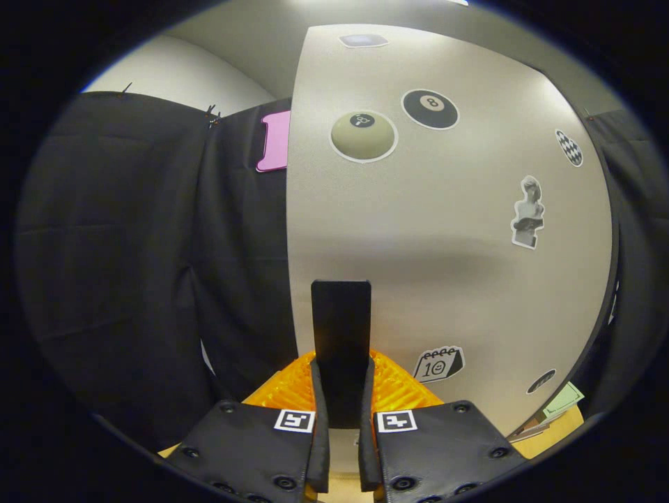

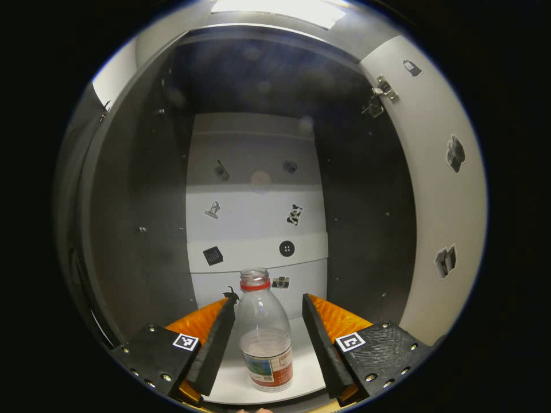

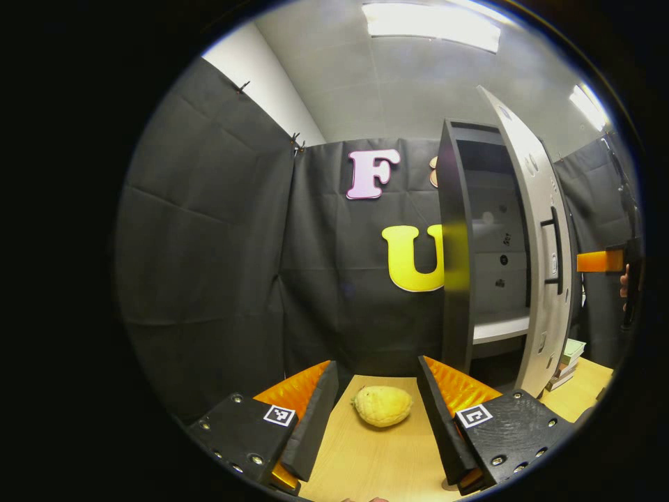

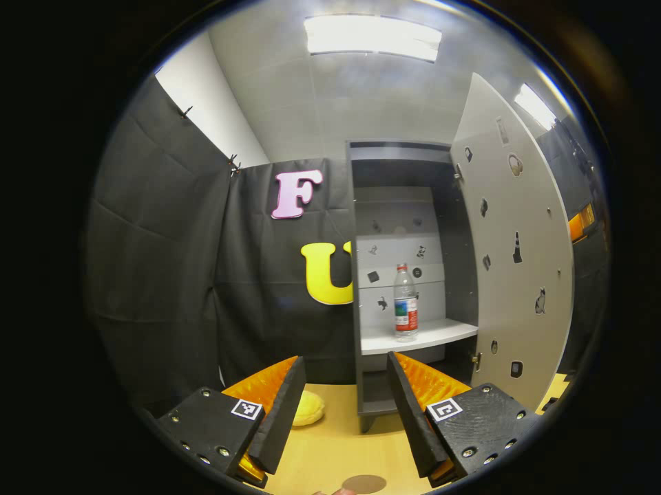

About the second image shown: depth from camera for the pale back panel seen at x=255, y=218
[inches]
It's roughly 16.7 inches from the lens.

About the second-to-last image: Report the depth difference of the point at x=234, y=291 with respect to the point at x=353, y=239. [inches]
My estimate is -6.9 inches.

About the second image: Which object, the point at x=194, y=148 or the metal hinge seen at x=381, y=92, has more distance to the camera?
The point at x=194, y=148, I'd say.

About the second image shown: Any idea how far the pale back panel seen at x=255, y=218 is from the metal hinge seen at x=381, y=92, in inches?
~16.1 inches

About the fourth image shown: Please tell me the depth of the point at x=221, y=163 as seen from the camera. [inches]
Around 51.3 inches.

